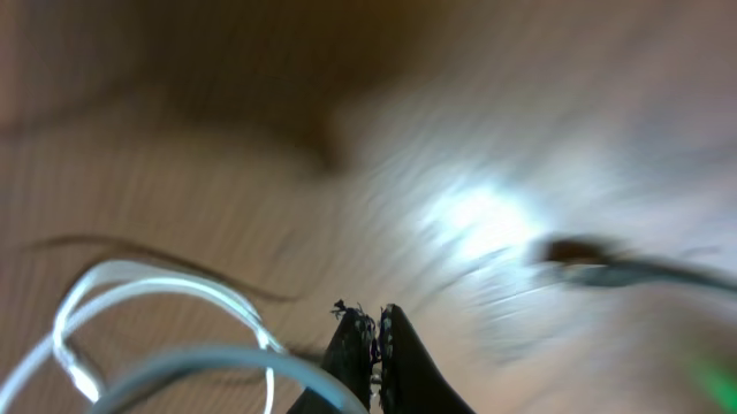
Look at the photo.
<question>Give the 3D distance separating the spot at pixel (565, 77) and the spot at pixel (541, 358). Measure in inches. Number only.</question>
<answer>4.8</answer>
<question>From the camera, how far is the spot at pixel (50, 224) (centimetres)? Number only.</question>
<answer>15.1</answer>
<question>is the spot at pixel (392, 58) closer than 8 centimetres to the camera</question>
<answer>no</answer>
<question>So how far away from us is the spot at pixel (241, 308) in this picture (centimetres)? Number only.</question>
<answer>16.4</answer>
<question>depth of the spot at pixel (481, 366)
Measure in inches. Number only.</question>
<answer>6.8</answer>
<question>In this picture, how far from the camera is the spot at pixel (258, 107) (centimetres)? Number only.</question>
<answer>12.8</answer>
